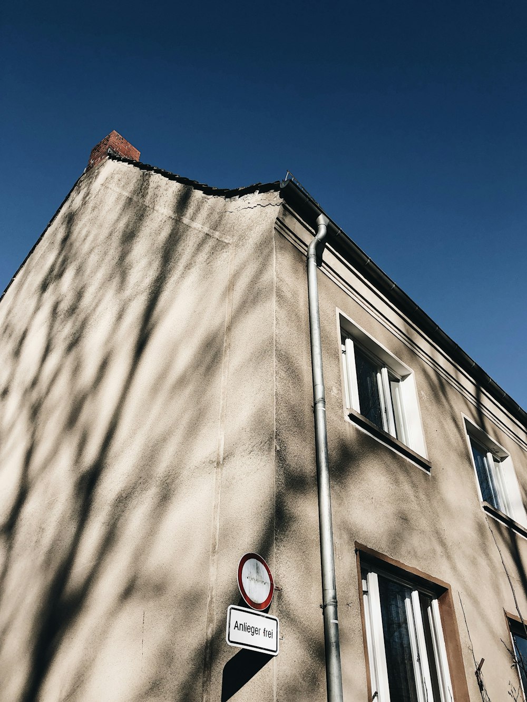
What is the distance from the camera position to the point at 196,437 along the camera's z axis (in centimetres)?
522

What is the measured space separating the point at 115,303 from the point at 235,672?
4991 millimetres

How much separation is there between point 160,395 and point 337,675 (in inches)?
120

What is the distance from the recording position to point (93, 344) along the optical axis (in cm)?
765

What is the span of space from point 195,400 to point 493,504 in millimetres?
4994

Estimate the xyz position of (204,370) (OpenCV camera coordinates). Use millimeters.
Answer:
(-566, 186, 5617)

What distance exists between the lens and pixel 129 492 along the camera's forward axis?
219 inches

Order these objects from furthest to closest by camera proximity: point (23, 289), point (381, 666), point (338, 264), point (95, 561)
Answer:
point (23, 289), point (338, 264), point (95, 561), point (381, 666)

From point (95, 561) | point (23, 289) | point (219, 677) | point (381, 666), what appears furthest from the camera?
point (23, 289)

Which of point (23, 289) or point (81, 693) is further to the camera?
point (23, 289)

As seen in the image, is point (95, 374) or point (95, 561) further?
point (95, 374)

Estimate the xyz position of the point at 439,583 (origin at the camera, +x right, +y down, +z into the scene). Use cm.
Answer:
(168, 222, 564)

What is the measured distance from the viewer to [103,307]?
787 cm

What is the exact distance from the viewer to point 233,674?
152 inches

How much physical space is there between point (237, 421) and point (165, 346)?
1713 mm

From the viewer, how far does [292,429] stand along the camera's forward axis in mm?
4828

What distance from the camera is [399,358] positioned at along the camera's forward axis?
7.19 m

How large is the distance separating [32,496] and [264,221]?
4.27 m

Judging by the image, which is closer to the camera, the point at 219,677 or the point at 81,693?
the point at 219,677

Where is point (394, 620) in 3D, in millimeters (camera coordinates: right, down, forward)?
(1134, 2336, 5098)

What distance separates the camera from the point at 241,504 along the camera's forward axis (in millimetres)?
4465

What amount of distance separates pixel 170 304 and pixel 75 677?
12.2ft

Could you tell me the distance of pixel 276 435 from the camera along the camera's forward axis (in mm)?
4594
